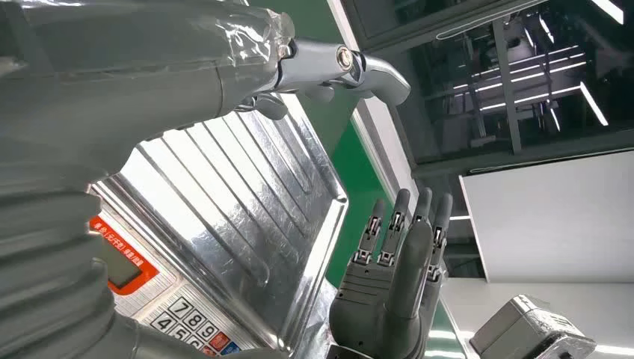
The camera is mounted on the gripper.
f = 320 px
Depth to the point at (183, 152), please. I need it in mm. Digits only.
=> 262
